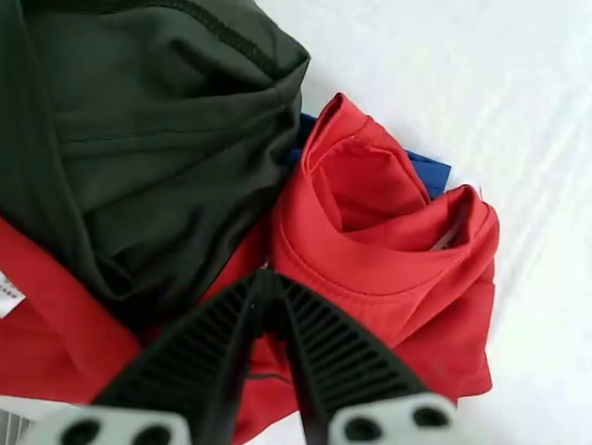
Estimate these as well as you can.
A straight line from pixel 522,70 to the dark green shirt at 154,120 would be 6.4 in long.
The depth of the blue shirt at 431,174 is 7.9 in.
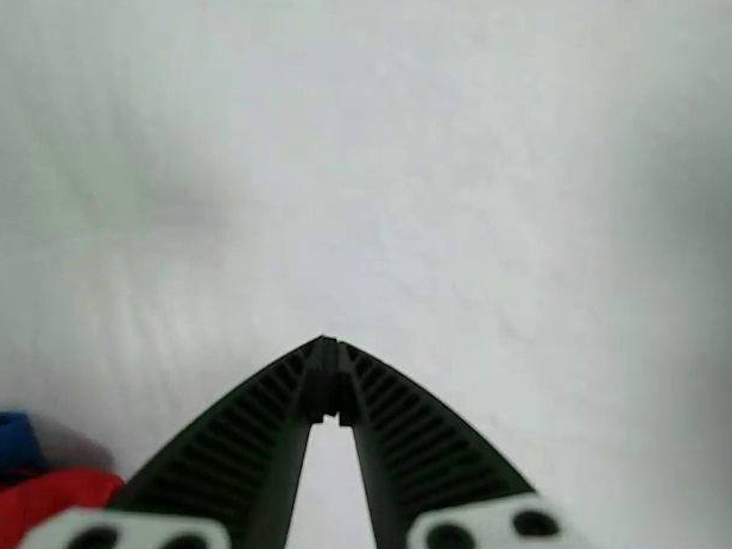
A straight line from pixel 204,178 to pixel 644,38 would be 5.2 in long.
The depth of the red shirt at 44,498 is 6.9 in.
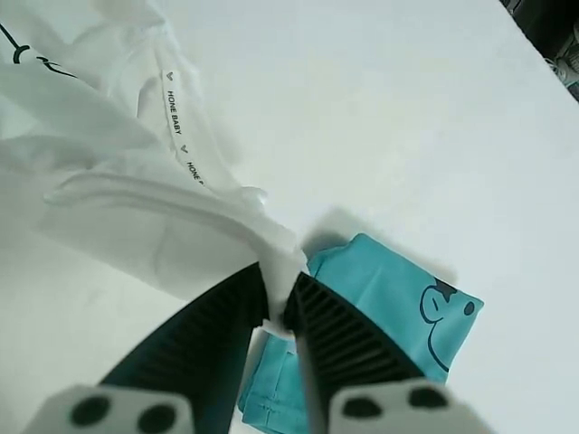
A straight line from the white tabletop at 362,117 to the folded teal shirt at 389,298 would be 5.4 in long.
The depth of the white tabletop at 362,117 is 12.2 in.
